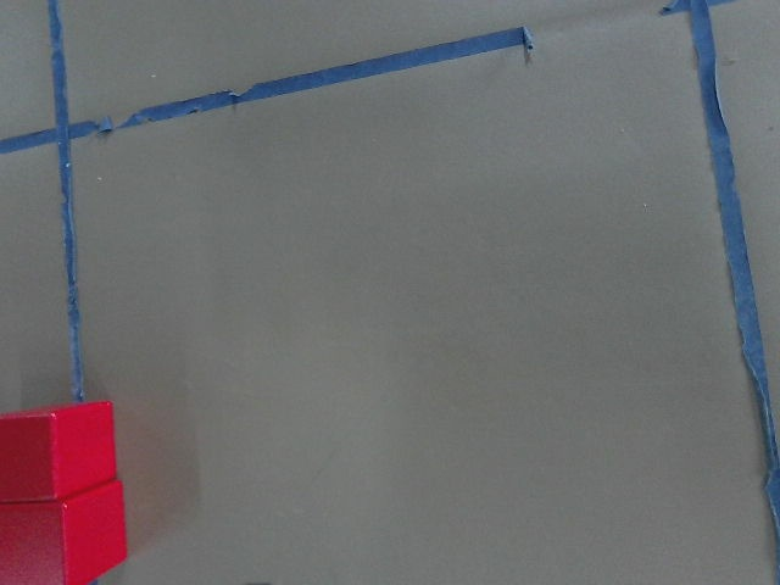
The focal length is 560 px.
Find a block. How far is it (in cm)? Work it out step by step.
Pixel: (57, 456)
Edge pixels: (53, 407), (59, 498)
Size in pixels = √((59 − 53)² + (498 − 407)²) = 91 px
Real size ≈ 5.0 cm
Distance = focal length × real size ÷ size in pixels = 560 × 5.0 ÷ 91 = 30.8 cm
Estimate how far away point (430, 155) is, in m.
0.329
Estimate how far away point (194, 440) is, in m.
0.350
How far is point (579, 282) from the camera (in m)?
0.308
